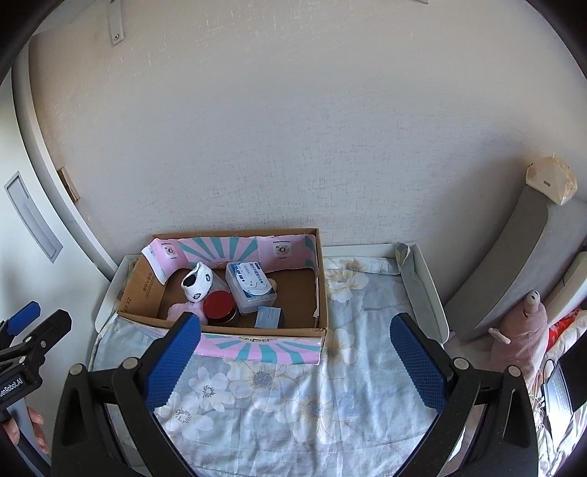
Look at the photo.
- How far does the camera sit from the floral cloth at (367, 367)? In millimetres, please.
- 311 mm from the camera.
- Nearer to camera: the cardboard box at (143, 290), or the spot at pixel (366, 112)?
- The spot at pixel (366, 112), it seems.
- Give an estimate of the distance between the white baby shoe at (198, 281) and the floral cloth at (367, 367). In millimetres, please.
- Close to 309 mm.
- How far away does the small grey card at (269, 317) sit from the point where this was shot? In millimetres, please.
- Close to 338 mm.
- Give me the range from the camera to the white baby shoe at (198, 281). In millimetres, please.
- The camera is 350 mm from the white baby shoe at (198, 281).
